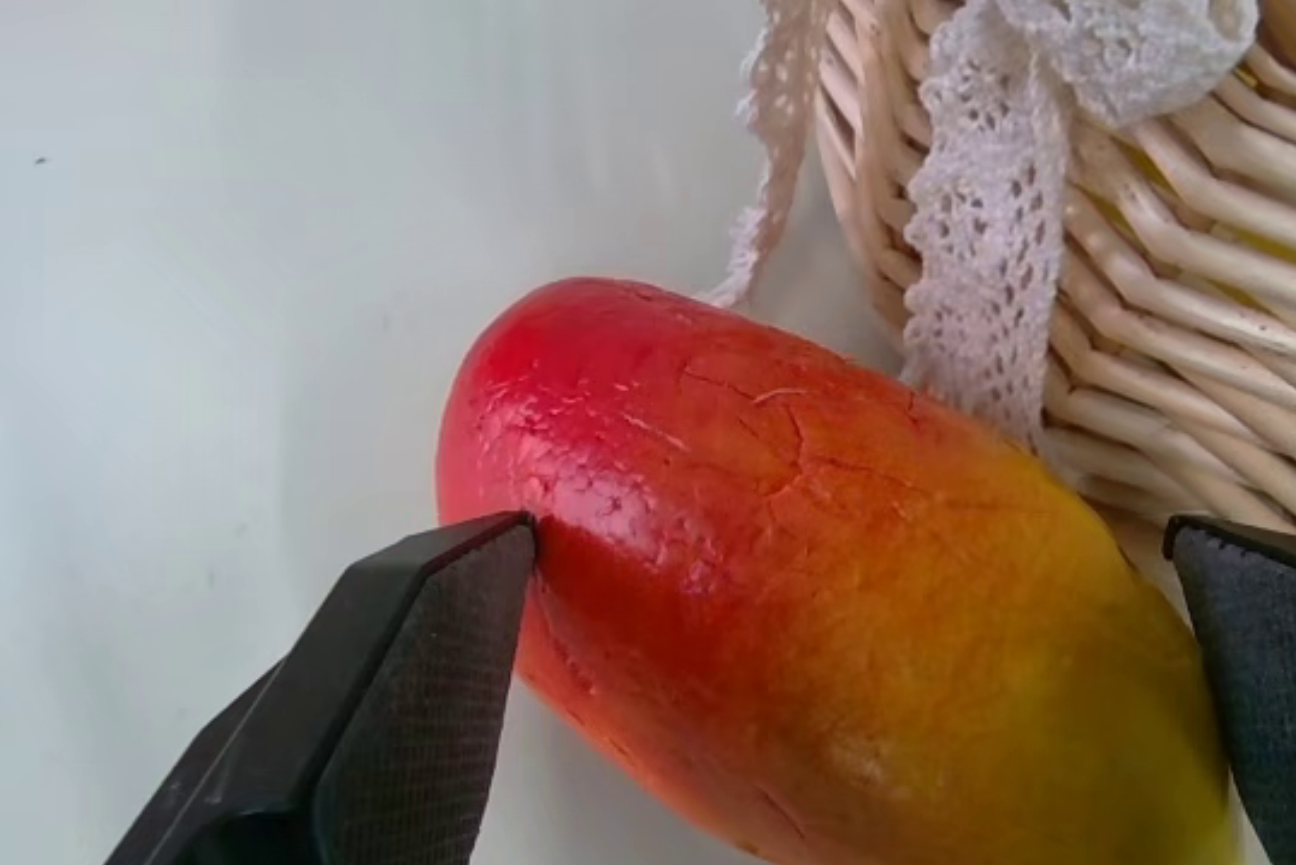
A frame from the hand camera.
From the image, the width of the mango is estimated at 4.9 centimeters.
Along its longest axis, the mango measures 9.4 centimeters.
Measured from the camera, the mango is 8.3 centimeters away.
